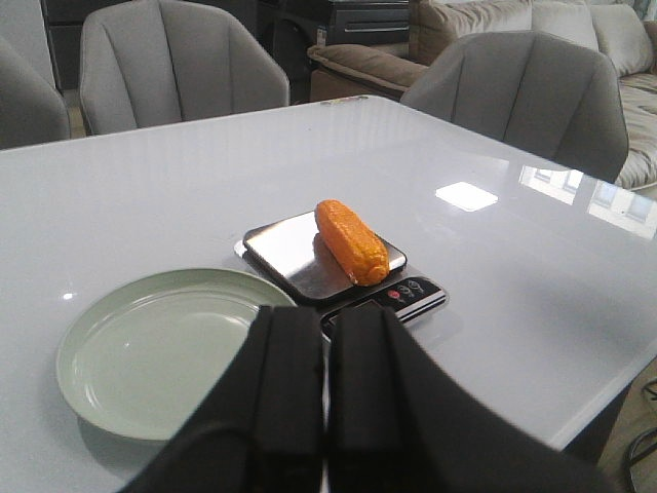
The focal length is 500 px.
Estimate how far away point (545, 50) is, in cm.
109.3
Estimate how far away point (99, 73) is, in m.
1.06
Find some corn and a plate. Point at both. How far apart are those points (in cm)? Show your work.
Corn: pixel (354, 245), depth ~ 47.5 cm
Plate: pixel (142, 356), depth ~ 42.8 cm
Offset in the image plane ~ 20.4 cm
Depth offset = 47.5 - 42.8 = 4.7 cm
Straight-line distance = sqrt(offset in the image plane**2 + depth offset**2) = sqrt(20.4**2 + 4.7**2) = 20.9 cm
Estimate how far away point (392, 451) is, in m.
0.07
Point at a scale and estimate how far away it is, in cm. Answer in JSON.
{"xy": [285, 251], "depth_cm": 52.8}
